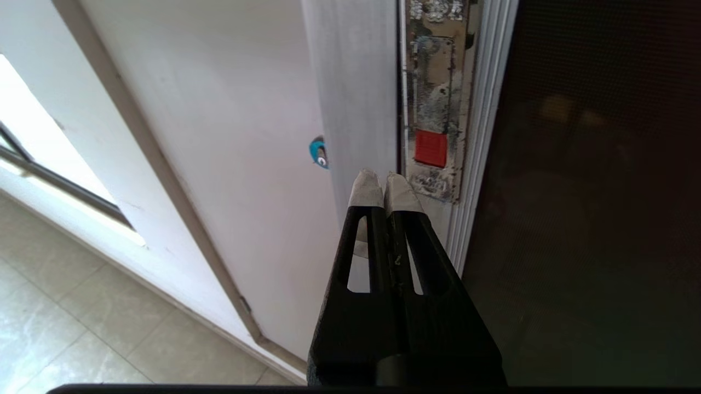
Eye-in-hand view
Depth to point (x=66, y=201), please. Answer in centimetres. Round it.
The depth is 155 cm.

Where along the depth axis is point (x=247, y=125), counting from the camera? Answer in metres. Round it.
The camera is 0.56 m from point (x=247, y=125).

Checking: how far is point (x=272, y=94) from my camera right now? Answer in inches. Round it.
Roughly 19 in from the viewpoint.

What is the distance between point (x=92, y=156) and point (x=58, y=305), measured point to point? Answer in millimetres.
Best guess: 1413 mm.

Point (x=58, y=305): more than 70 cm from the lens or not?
Yep

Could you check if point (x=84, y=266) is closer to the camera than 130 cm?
Nope

